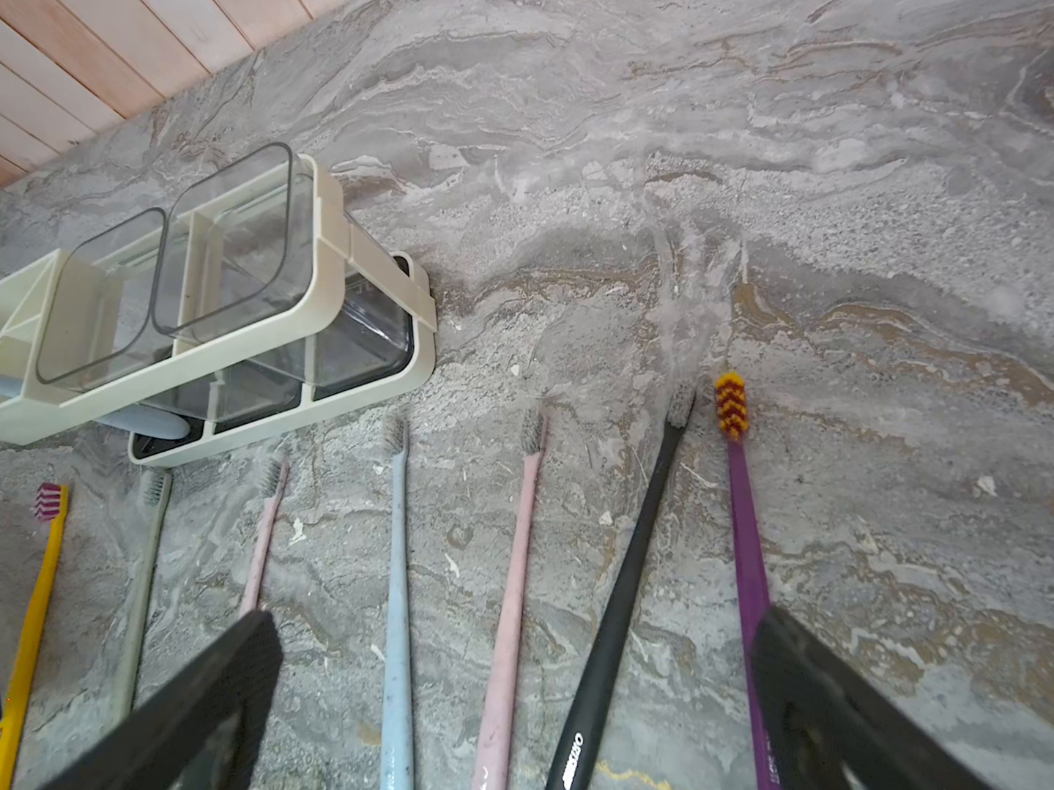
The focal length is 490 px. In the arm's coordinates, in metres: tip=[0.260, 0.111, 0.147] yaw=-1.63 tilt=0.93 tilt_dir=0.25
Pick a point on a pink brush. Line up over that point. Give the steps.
Pink brush: at (495, 733)
Spot straight below the gripper: (640, 609)
Error right in the image ≈ -0.064 m
Error up in the image ≈ -0.046 m
Image right, in the arm's axes = (cos(yaw), sin(yaw)) = (cos(-1.63), sin(-1.63)) = (-0.059, -0.998)
Image up, in the arm's axes = (-sin(yaw), cos(yaw)) = (0.998, -0.059)
Move = error right · image right + error up · image up = -0.064 · (-0.059, -0.998) + (-0.046) · (0.998, -0.059) = (-0.042, 0.067) m
New position = tip + move = (0.260, 0.111) + (-0.042, 0.067) = (0.218, 0.178) m
Length of the move = √((-0.042)² + 0.067²) = 0.079 m
Lined up before the move (within 0.02 m)? 0.079 ≥ 0.02, so no
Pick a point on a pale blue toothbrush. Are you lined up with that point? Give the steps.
Pale blue toothbrush: at (397, 708)
Spot straight below the gripper: (640, 609)
Error right in the image ≈ -0.115 m
Error up in the image ≈ -0.042 m
Image right, in the arm's axes = (cos(yaw), sin(yaw)) = (cos(-1.63), sin(-1.63)) = (-0.059, -0.998)
Image up, in the arm's axes = (-sin(yaw), cos(yaw)) = (0.998, -0.059)
Move = error right · image right + error up · image up = -0.115 · (-0.059, -0.998) + (-0.042) · (0.998, -0.059) = (-0.035, 0.117) m
New position = tip + move = (0.260, 0.111) + (-0.035, 0.117) = (0.225, 0.228) m
Length of the move = √((-0.035)² + 0.117²) = 0.122 m
Lined up (within 0.02 m)? 0.122 ≥ 0.02, so no
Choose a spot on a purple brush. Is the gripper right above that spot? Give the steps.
Purple brush: at (748, 556)
Spot straight below the gripper: (640, 609)
Error right in the image ≈ 0.046 m
Error up in the image ≈ 0.020 m
Image right, in the arm's axes = (cos(yaw), sin(yaw)) = (cos(-1.63), sin(-1.63)) = (-0.059, -0.998)
Image up, in the arm's axes = (-sin(yaw), cos(yaw)) = (0.998, -0.059)
Move = error right · image right + error up · image up = 0.046 · (-0.059, -0.998) + 0.020 · (0.998, -0.059) = (0.017, -0.047) m
New position = tip + move = (0.260, 0.111) + (0.017, -0.047) = (0.277, 0.064) m
Length of the move = √(0.017² + (-0.047)²) = 0.050 m
Lined up (within 0.02 m)? 0.050 ≥ 0.02, so no
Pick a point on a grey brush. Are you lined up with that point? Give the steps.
Grey brush: at (158, 479)
Spot straight below the gripper: (640, 609)
Error right in the image ≈ -0.319 m
Error up in the image ≈ 0.067 m
Image right, in the arm's axes = (cos(yaw), sin(yaw)) = (cos(-1.63), sin(-1.63)) = (-0.059, -0.998)
Image up, in the arm's axes = (-sin(yaw), cos(yaw)) = (0.998, -0.059)
Move = error right · image right + error up · image up = -0.319 · (-0.059, -0.998) + 0.067 · (0.998, -0.059) = (0.086, 0.314) m
New position = tip + move = (0.260, 0.111) + (0.086, 0.314) = (0.346, 0.425) m
Length of the move = √(0.086² + 0.314²) = 0.326 m
Lined up (within 0.02 m)? 0.326 ≥ 0.02, so no
